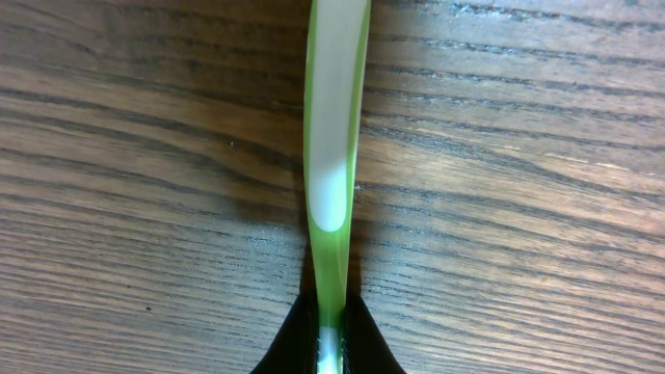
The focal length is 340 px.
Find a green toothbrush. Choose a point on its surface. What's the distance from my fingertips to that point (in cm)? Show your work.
Where the fingertips would meet: pixel (330, 307), depth ≈ 9.5 cm
Green toothbrush: pixel (340, 16), depth ≈ 5.7 cm
Ahead = object depth - fingertip depth = 5.7 - 9.5 = -3.8 cm
Right of the fingertips ≈ 0.2 cm
Down from the fingertips ≈ -6.3 cm
Distance = sqrt(ahead^2 + right^2 + down^2) = sqrt((-3.8)^2 + 0.2^2 + (-6.3)^2) = 7.4 cm
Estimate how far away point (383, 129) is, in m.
0.068
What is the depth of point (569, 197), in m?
0.075
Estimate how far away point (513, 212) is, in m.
0.077
